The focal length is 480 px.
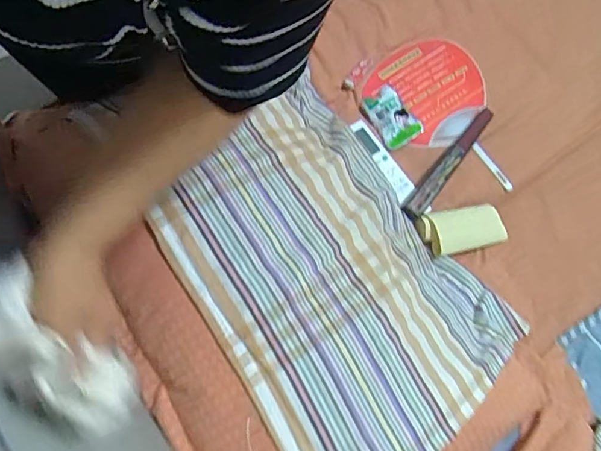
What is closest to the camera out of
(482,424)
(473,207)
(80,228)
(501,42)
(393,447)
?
(80,228)

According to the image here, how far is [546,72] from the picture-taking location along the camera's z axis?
38.12 inches

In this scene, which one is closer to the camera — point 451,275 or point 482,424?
point 482,424

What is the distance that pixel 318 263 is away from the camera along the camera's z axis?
620 millimetres

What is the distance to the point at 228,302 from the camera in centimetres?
57.5

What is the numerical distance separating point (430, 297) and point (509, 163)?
15.24 inches

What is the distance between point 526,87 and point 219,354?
799 millimetres

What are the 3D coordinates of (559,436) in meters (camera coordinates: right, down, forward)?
(0.351, 0.285, 0.638)

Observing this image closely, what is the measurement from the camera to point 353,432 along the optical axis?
55.3 centimetres

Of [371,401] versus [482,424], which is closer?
[371,401]

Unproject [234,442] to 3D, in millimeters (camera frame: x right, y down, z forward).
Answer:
(-76, 250, 556)

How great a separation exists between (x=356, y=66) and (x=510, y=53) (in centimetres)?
35.0

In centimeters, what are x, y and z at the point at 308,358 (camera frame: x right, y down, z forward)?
(1.0, 15.8, 57.0)

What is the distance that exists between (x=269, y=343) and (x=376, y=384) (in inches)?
5.42

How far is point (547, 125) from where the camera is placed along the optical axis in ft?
3.007

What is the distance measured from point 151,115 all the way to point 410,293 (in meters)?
0.414

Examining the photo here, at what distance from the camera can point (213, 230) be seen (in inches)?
23.75

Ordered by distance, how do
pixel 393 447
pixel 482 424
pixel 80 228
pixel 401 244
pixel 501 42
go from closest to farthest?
1. pixel 80 228
2. pixel 393 447
3. pixel 482 424
4. pixel 401 244
5. pixel 501 42

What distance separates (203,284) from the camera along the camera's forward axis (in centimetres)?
58.0

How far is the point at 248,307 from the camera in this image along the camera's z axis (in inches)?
22.64

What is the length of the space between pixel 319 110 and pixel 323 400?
483mm

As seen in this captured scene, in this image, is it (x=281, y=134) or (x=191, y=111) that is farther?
(x=281, y=134)

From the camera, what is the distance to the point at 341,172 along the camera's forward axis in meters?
0.705
